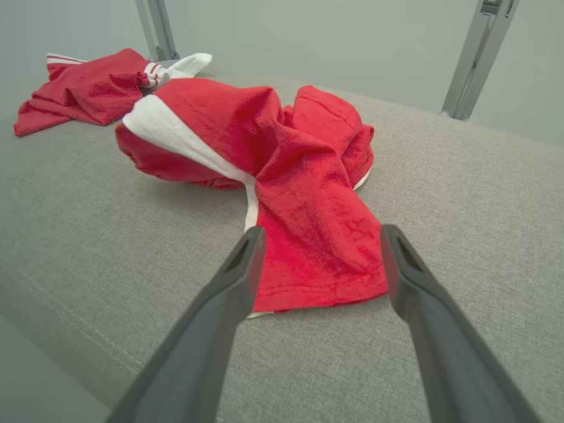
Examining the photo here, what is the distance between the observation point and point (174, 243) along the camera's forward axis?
0.260 meters

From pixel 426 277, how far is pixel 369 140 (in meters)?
0.211

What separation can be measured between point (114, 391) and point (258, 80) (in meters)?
0.467

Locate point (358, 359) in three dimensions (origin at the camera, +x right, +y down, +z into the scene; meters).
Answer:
(0.050, 0.097, 0.185)

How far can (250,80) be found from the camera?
1.656 feet

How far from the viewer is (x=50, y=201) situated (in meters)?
0.314

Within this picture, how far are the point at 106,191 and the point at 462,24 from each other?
756 millimetres

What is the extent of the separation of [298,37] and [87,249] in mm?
800

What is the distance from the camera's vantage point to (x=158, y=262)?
9.87 inches

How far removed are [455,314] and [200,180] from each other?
0.778 feet

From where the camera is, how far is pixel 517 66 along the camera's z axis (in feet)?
1.886

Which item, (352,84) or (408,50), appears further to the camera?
(352,84)

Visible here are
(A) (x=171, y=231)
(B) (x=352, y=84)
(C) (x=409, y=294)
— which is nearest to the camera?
(C) (x=409, y=294)

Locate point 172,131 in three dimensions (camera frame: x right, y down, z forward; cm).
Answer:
(-7.8, -5.7, 21.7)

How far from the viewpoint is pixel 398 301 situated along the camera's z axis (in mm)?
82

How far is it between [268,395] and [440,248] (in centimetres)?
17.1

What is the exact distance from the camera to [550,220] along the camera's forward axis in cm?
24.8

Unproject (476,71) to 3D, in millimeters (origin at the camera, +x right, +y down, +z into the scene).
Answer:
(456, -328, 627)

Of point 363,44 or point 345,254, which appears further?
point 363,44

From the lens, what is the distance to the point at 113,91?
1.307ft

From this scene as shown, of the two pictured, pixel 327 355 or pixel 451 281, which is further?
pixel 451 281

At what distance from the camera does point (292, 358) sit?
192 mm

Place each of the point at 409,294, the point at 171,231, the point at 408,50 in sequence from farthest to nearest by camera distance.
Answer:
1. the point at 408,50
2. the point at 171,231
3. the point at 409,294
